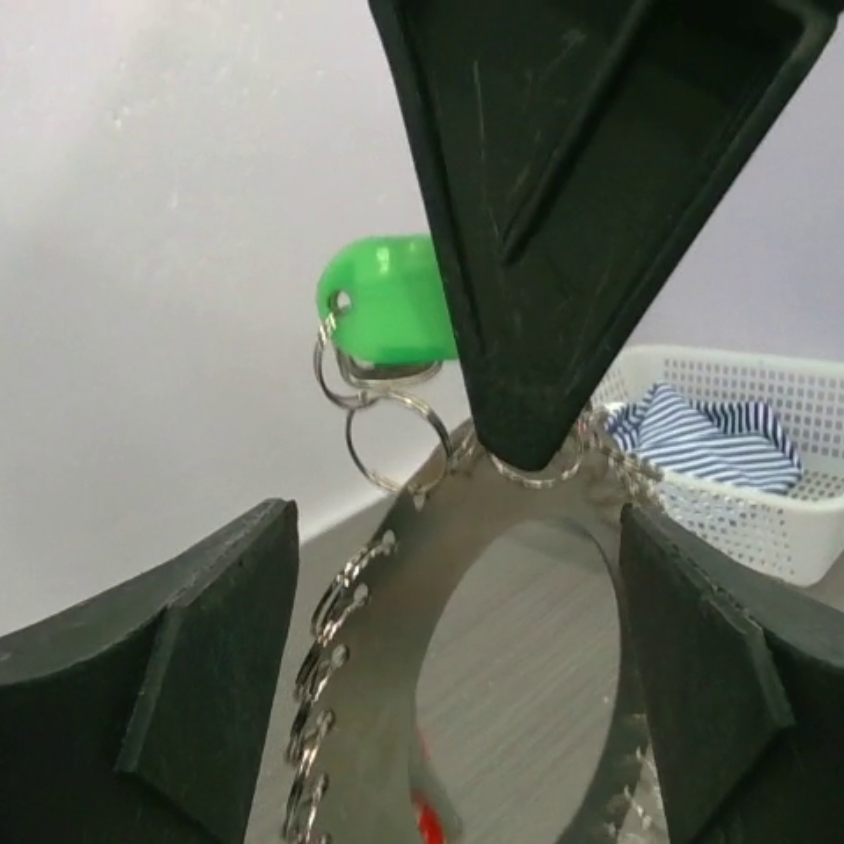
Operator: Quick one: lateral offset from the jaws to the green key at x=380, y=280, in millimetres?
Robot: 13 to the left
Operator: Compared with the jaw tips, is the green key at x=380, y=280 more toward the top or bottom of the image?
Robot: top
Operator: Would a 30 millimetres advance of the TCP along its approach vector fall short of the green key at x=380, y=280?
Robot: no
